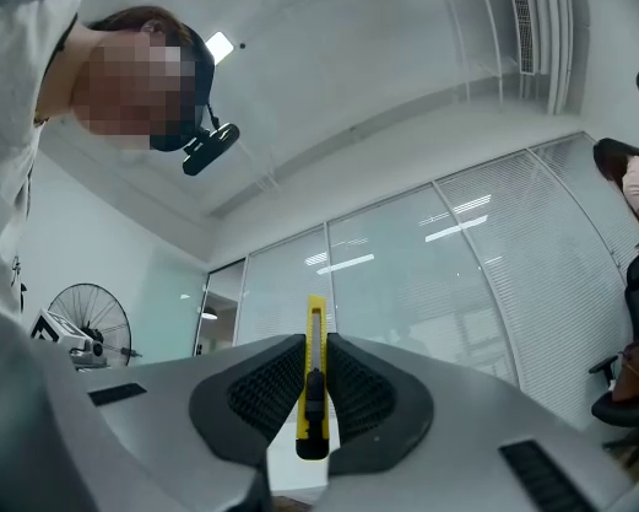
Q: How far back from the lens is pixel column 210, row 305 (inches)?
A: 93 in
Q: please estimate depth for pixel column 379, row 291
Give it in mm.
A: 1290 mm
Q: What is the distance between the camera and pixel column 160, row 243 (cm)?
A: 199 cm
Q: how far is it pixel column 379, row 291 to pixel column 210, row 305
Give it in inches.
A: 90 in
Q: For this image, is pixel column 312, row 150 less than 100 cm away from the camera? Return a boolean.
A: false
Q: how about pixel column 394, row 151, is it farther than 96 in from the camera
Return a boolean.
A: false
